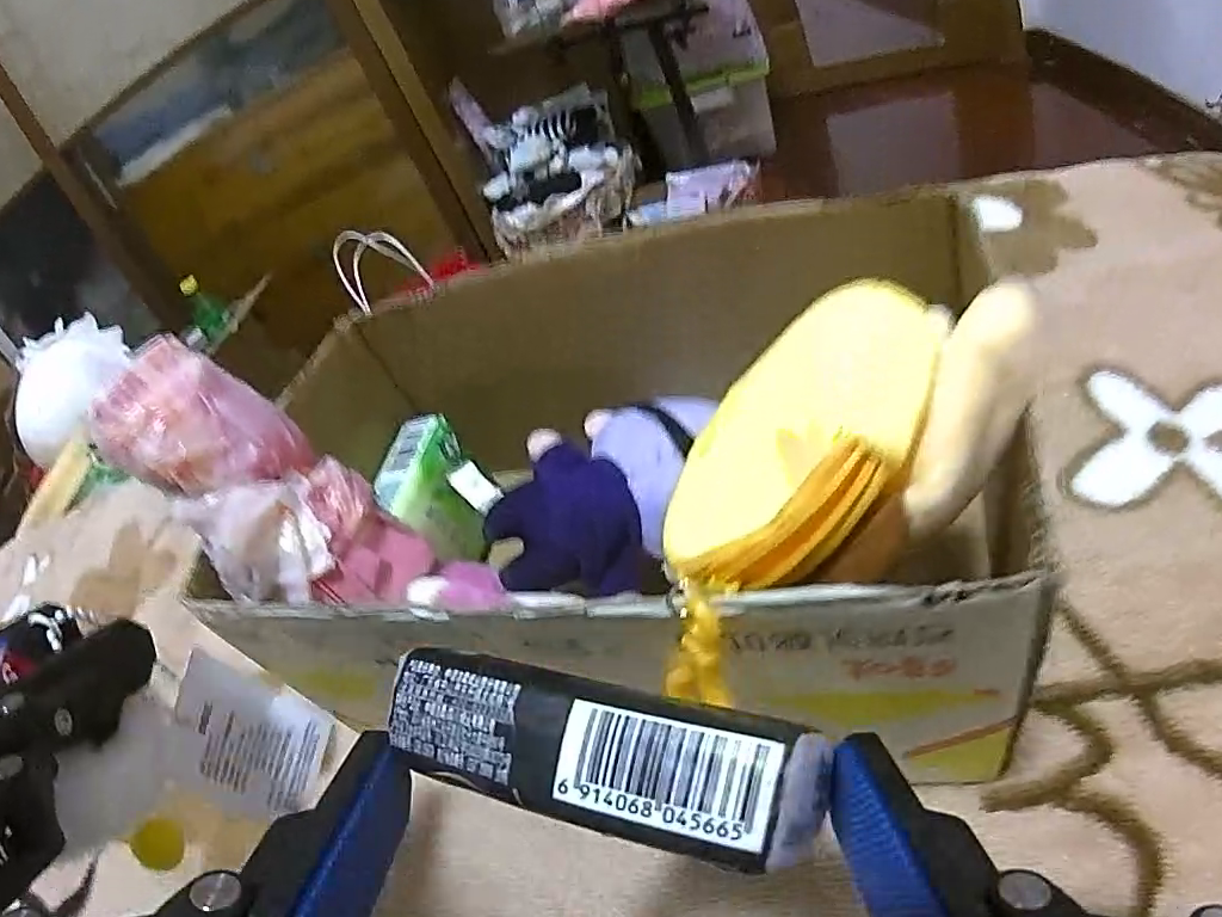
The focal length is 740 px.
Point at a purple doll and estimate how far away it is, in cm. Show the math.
Position in the image: (587, 511)
Opposite edges: (488, 508), (640, 518)
Size in pixels = √((640 - 488)² + (518 - 508)²) = 152 px
Actual size ≈ 5.1 cm
Depth = focal length · actual size / size in pixels = 740 · 5.1 / 152 = 24.8 cm
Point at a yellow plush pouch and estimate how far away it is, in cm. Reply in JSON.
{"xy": [813, 453], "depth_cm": 13.5}
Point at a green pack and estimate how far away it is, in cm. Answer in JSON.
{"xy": [419, 475], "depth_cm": 28.2}
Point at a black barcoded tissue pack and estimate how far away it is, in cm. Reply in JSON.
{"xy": [610, 757], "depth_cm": 9.6}
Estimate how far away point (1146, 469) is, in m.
0.22
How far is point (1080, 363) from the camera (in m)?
0.26
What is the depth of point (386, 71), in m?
1.01
